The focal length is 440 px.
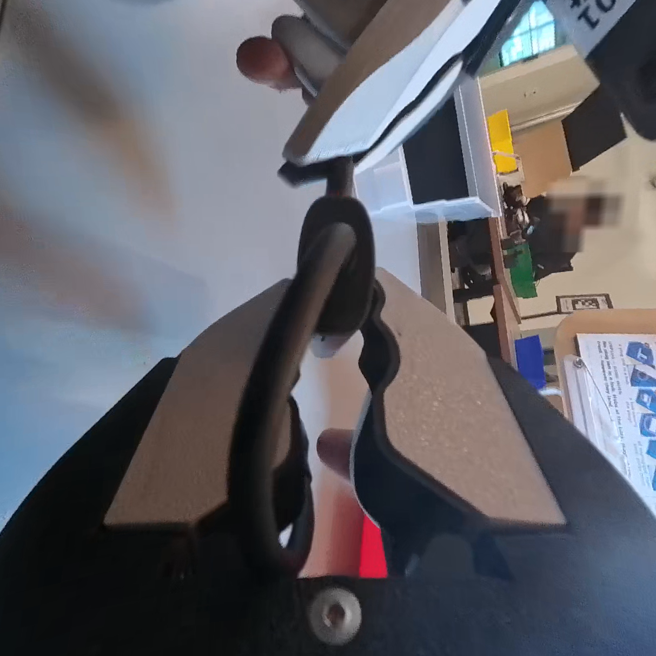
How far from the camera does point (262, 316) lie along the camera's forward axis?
107 mm

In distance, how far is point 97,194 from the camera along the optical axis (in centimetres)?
15.5

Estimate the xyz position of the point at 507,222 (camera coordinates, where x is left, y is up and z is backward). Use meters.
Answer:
(-1.005, 0.603, -2.389)

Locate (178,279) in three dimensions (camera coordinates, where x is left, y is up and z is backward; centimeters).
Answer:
(6.3, 2.2, -18.5)

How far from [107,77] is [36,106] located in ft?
0.123

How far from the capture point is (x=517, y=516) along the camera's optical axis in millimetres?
65

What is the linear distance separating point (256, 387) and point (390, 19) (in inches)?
3.72

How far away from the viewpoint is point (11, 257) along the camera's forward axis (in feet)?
0.419

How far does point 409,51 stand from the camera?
104 millimetres

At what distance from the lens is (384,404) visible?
0.270 feet

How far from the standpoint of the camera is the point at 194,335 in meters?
0.189

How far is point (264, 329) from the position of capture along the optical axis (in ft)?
0.336

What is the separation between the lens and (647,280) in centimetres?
412.1

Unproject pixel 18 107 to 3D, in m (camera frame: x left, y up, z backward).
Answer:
(0.096, 0.069, -0.134)
